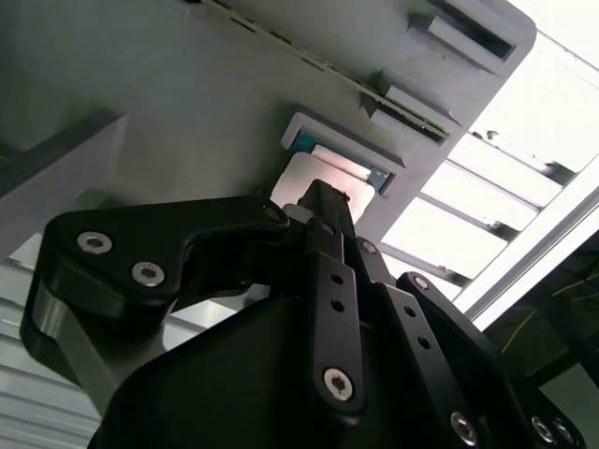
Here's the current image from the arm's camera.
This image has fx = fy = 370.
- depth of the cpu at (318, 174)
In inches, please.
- Somewhere near 6.6 in.
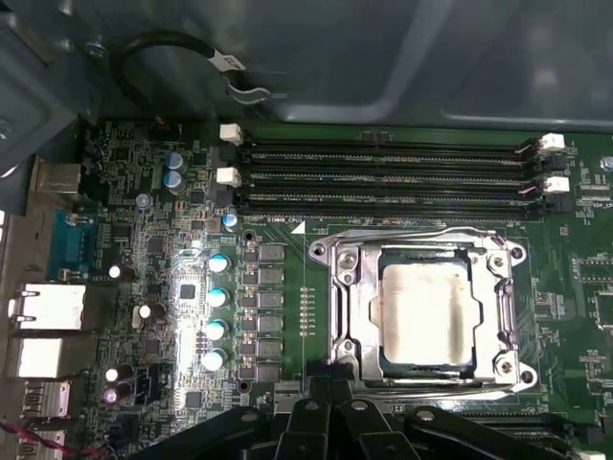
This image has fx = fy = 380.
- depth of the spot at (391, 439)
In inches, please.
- Somewhere near 3.6 in.
